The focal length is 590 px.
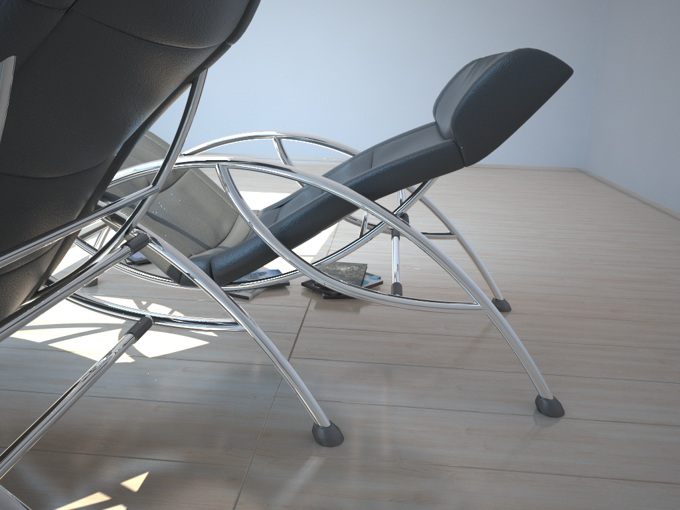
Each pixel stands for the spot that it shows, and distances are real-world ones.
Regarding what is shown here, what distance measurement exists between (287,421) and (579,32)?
219 inches

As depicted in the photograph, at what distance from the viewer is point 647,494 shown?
4.32 feet

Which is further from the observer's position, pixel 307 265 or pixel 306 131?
pixel 306 131

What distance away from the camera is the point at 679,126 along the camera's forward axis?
4.13 meters

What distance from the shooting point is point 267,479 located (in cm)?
132

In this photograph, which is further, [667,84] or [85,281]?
[667,84]

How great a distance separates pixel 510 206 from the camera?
4339 millimetres

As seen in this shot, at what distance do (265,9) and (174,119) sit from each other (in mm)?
1504

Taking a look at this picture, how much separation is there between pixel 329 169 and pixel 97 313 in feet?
12.7

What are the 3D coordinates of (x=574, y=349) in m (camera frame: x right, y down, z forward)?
(0.81, 0.32, 2.02)

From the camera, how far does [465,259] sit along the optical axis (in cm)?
301

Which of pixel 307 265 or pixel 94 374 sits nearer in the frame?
pixel 94 374

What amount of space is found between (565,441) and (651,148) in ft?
12.4

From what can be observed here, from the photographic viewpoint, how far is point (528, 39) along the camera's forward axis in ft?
19.1

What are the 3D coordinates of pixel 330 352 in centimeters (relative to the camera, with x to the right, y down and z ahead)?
(-3, 32, 195)

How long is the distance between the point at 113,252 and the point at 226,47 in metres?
0.47

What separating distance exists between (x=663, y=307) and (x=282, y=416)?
174 cm

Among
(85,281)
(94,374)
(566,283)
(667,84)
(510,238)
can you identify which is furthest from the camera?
(667,84)

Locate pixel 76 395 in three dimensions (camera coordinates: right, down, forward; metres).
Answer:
(-0.48, 0.26, 1.07)

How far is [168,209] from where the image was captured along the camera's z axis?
1.87 meters

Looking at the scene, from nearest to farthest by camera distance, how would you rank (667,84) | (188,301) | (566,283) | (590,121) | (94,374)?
(94,374) < (188,301) < (566,283) < (667,84) < (590,121)

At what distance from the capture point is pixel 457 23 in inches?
230

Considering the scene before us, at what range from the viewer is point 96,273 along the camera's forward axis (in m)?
1.11
